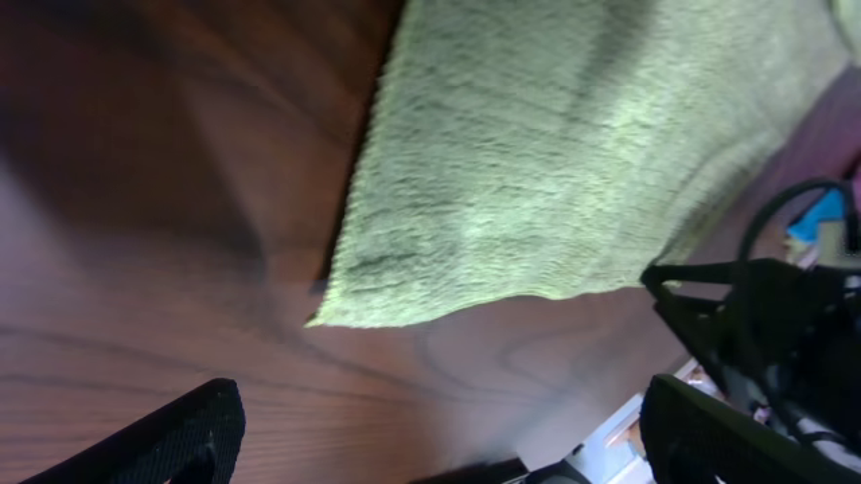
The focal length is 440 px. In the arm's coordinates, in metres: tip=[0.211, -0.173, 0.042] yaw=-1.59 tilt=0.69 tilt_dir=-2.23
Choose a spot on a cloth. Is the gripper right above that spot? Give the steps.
Cloth: at (581, 118)
Where the gripper would land: (332, 250)
Gap right in the picture: about 0.093 m
Gap up in the picture: about 0.012 m
Picture right, in the arm's axes = (cos(yaw), sin(yaw)) = (cos(-1.59), sin(-1.59)) = (-0.019, -1.000)
Picture up, in the arm's axes = (-sin(yaw), cos(yaw)) = (1.000, -0.019)
Move = gap right * picture right + gap up * picture up = 0.093 * (-0.019, -1.000) + 0.012 * (1.000, -0.019) = (0.010, -0.093) m
Goal = tip + move = (0.211, -0.173) + (0.010, -0.093) = (0.221, -0.266) m
Length of the move = sqrt(0.010^2 + (-0.093)^2) = 0.094 m
Lined up (within 0.02 m)? 0.094 >= 0.02, so no
